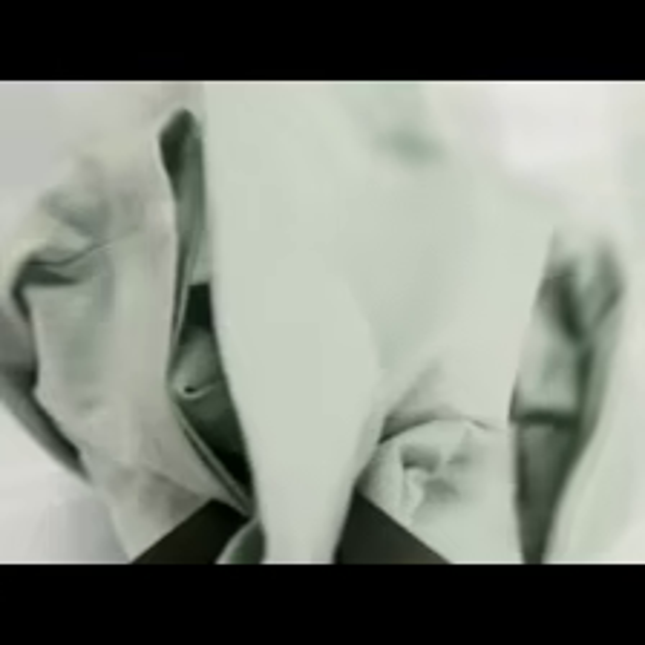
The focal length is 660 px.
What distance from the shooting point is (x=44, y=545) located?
267mm

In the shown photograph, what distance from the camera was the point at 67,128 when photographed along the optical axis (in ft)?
0.886

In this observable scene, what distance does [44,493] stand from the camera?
0.883 ft

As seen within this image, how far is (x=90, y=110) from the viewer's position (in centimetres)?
27.0

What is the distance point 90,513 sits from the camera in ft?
0.879

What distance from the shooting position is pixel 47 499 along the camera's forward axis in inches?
10.59

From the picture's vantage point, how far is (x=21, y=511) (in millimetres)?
268

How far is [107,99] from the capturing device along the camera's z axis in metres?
0.270
